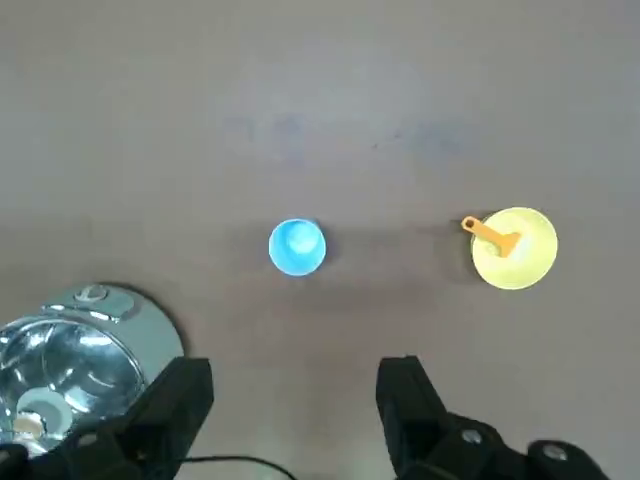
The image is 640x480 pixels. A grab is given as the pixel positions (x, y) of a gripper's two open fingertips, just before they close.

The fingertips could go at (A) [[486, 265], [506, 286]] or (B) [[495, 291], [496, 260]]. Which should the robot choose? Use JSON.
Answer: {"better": "B", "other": "slips"}

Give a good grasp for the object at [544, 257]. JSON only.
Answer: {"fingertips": [[460, 250], [518, 247]]}

